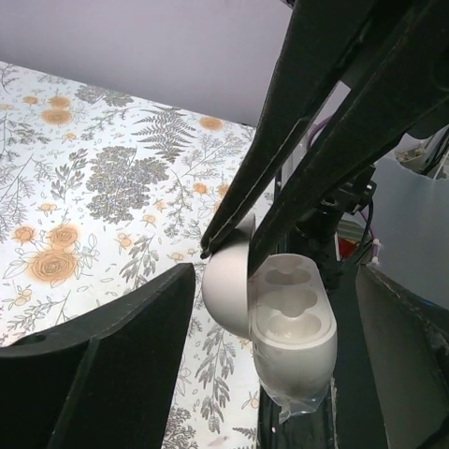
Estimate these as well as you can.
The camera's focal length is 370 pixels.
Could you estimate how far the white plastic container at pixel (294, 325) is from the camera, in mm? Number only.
105
